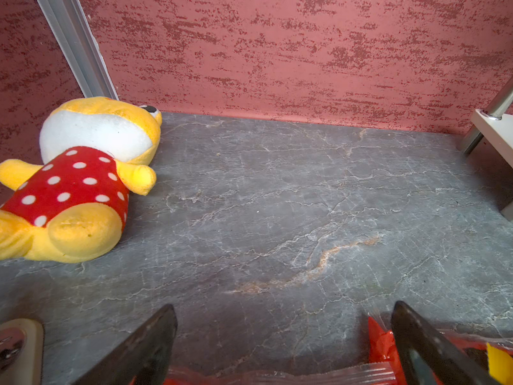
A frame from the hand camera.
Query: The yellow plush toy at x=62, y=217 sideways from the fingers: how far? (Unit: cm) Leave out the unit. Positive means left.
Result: 15.1
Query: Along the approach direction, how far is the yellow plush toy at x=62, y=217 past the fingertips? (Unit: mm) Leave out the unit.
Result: 66
